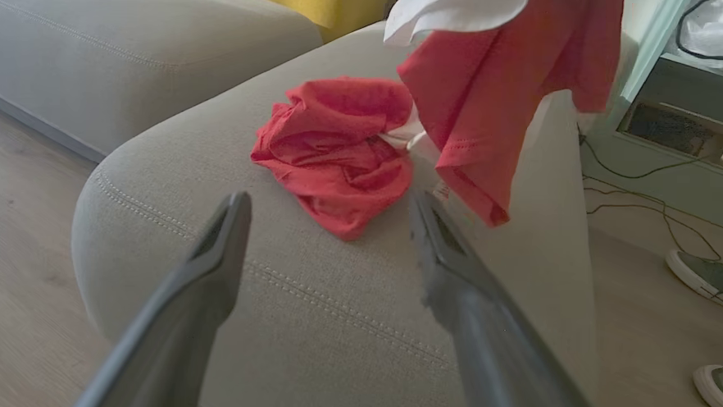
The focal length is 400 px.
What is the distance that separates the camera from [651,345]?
32.78 inches

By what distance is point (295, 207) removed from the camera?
38.2cm

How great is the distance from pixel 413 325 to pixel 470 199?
11.0 centimetres

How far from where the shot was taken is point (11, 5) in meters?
0.71

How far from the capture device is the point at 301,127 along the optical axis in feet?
1.17

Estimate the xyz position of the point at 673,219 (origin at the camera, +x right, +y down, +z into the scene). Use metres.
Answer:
(0.918, 0.046, 1.221)

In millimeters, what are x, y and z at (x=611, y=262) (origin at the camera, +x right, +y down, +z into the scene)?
(603, 142, 1013)

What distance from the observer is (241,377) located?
38.8 cm

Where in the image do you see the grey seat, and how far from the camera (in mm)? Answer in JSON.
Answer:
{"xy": [312, 331], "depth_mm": 340}

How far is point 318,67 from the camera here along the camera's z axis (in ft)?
2.08

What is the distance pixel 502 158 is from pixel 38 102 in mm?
915

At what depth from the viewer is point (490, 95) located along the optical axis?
0.26m

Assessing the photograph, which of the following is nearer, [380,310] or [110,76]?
[380,310]

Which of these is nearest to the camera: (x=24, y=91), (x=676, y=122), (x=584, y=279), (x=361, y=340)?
(x=361, y=340)

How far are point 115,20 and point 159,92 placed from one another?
0.601 ft

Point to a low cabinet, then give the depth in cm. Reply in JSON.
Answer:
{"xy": [703, 143], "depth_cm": 121.2}

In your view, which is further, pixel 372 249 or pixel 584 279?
pixel 584 279

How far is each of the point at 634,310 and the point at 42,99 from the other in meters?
1.31

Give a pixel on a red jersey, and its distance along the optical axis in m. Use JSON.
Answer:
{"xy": [516, 59], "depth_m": 0.255}

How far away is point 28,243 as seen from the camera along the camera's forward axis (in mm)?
694
